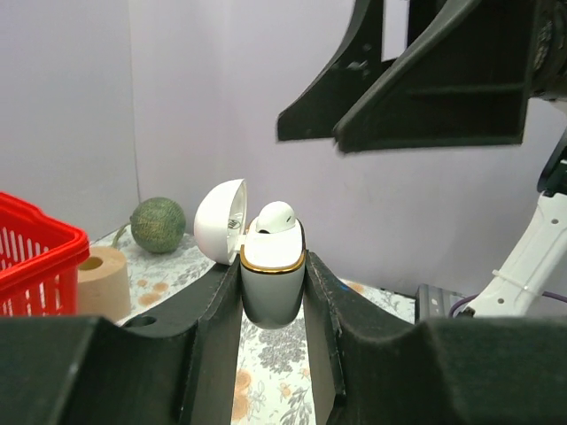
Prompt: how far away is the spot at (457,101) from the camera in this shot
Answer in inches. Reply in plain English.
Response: Roughly 5.9 inches from the viewpoint.

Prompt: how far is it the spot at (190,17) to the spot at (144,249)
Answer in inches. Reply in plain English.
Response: The distance is about 19.7 inches.

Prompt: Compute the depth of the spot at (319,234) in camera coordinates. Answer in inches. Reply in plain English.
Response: 31.4 inches, roughly.

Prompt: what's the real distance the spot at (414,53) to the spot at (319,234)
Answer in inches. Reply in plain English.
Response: About 26.3 inches.

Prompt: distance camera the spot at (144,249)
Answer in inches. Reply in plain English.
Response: Somewhere near 29.7 inches.

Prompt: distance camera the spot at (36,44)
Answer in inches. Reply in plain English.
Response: 23.8 inches.

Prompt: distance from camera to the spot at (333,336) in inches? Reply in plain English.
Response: Its depth is about 2.6 inches.

